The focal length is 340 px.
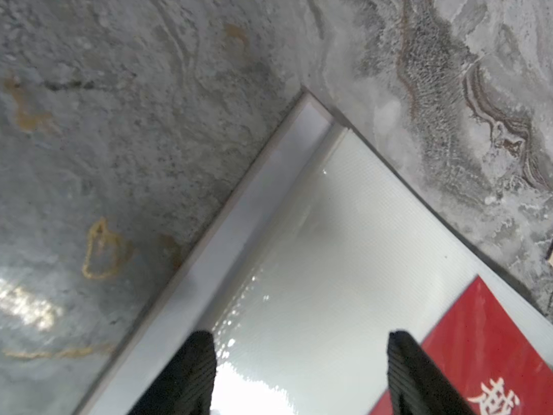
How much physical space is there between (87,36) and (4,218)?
0.051 meters

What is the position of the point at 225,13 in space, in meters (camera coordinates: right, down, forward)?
(-0.016, -0.059, 0.106)

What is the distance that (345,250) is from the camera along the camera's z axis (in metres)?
0.126

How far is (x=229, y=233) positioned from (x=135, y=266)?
0.030 m

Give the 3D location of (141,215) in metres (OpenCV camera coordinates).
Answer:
(-0.041, 0.002, 0.110)

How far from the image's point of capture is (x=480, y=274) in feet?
0.488

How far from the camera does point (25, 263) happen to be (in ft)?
0.338

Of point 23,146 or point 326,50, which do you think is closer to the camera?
point 23,146

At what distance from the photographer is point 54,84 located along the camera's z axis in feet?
0.317

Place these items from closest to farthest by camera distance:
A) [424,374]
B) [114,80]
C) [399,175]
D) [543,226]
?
[424,374] < [114,80] < [399,175] < [543,226]

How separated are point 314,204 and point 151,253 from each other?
0.177 feet

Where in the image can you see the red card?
(500,379)

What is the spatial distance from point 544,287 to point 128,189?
0.210m

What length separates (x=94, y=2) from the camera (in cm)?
9.5

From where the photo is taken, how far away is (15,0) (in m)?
0.090

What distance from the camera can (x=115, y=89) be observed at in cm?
10.1

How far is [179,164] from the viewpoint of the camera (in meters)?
0.110

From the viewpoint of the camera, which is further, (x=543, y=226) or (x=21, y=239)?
(x=543, y=226)
